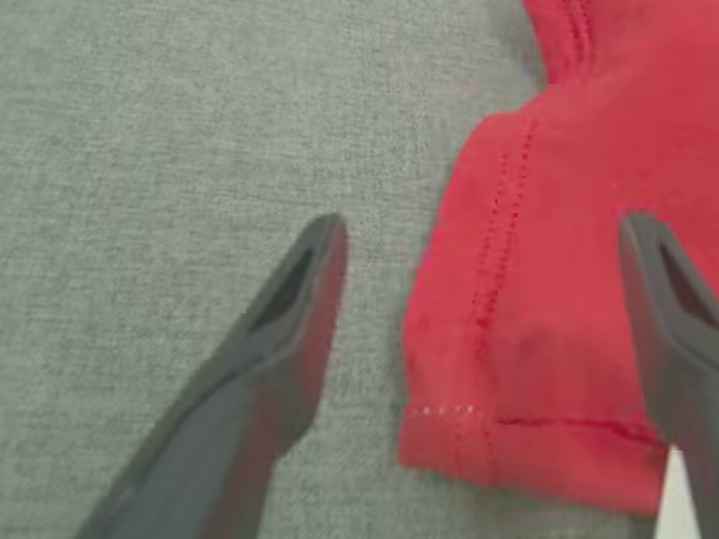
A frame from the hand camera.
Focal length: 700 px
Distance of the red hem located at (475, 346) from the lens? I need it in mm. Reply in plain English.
That's 133mm.
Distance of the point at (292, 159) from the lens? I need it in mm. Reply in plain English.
That's 167mm.
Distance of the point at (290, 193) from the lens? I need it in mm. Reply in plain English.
That's 161mm.
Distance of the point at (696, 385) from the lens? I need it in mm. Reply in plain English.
That's 74mm.
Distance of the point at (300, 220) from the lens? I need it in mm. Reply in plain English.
That's 157mm.
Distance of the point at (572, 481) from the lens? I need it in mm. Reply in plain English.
That's 123mm.
